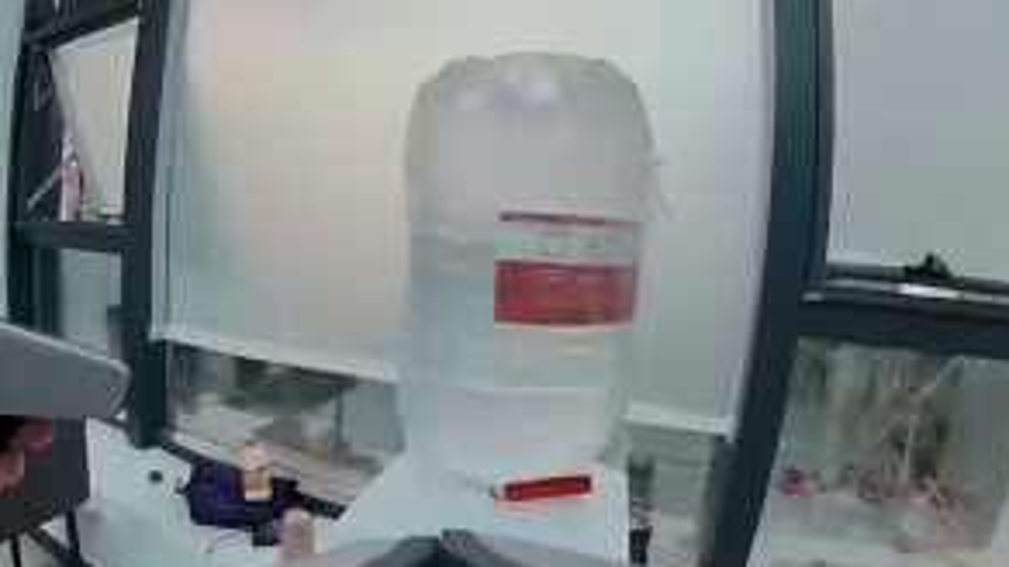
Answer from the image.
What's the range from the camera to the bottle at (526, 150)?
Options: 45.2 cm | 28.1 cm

45.2 cm

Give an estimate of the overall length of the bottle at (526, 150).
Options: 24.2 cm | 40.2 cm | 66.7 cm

40.2 cm

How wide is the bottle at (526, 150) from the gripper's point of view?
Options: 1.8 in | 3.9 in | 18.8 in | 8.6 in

8.6 in

